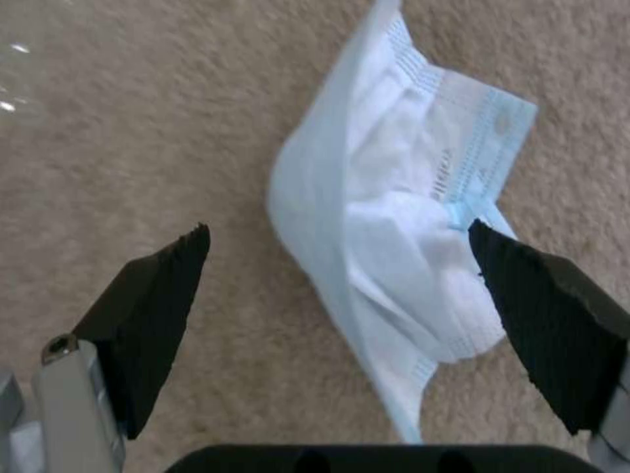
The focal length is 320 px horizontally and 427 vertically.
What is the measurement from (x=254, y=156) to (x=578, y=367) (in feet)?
0.380

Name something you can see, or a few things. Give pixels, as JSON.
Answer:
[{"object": "crumpled white-blue paper", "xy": [401, 236]}]

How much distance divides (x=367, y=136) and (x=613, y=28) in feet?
0.369

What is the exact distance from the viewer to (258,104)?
5.17 inches

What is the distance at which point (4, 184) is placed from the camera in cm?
12.9

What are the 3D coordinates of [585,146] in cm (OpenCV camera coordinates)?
(11.7, -3.0, 13.8)

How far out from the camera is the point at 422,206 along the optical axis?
13.4cm

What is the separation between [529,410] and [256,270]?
13.2 centimetres

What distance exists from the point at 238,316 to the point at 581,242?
15.2 centimetres

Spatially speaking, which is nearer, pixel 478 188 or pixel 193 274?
pixel 193 274

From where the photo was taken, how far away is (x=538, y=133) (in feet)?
0.450

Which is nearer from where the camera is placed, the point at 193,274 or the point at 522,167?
the point at 193,274

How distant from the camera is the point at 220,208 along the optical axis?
0.133 m

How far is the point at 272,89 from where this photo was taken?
0.131m

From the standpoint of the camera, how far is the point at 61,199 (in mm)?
130

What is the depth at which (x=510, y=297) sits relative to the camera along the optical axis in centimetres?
10.0

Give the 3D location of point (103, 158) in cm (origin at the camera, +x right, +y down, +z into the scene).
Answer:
(-8.7, -2.5, 13.0)
